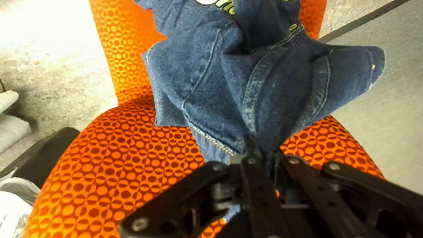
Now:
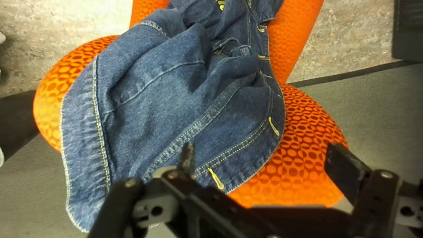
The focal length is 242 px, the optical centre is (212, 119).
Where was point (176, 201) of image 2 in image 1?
on the gripper
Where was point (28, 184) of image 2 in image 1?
hidden
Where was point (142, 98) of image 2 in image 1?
out of view
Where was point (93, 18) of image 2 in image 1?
[85, 44]
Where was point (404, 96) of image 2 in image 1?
out of view
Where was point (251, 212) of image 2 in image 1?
on the gripper
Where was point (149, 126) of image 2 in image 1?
out of view
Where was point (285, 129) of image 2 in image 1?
hidden
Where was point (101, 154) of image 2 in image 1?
out of view
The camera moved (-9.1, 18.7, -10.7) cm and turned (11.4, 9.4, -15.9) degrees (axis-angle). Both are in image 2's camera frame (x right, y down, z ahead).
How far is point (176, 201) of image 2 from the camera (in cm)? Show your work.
In image 1: it moves with the camera, so can't triangulate
Depth ≈ 10.6 cm
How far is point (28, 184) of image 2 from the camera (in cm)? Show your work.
In image 1: hidden, so can't triangulate
Depth ≈ 139.1 cm
